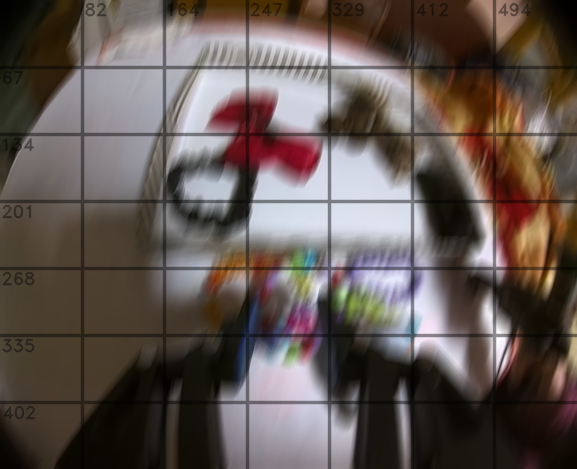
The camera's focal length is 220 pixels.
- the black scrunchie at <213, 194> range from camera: 15.2 centimetres
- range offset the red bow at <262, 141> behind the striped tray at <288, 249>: 3.1 centimetres
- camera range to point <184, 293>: 12.7 centimetres
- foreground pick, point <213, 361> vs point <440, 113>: point <213, 361>
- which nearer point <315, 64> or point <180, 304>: point <180, 304>
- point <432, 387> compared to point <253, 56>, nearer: point <432, 387>
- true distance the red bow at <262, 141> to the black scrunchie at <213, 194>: 5.6 centimetres
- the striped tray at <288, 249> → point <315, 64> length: 22.9 centimetres
